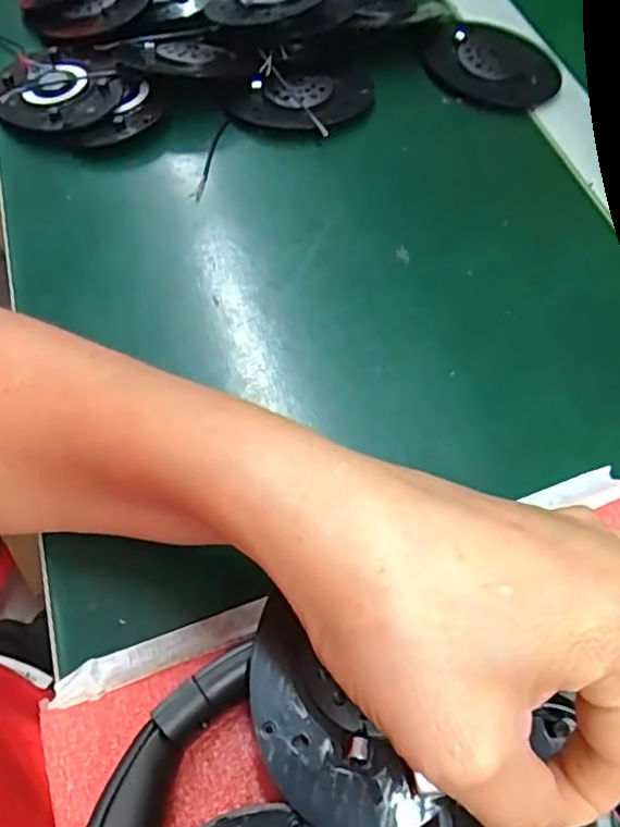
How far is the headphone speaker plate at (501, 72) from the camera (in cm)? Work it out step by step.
Endpoints: (428, 39), (554, 97)
Actual size ≈ 8.3 cm
Size in pixels = √((554 - 428)² + (97 - 39)²) = 139 px
Focal length ≈ 630 px
Depth = focal length · actual size / size in pixels = 630 · 8.3 / 139 = 37.6 cm
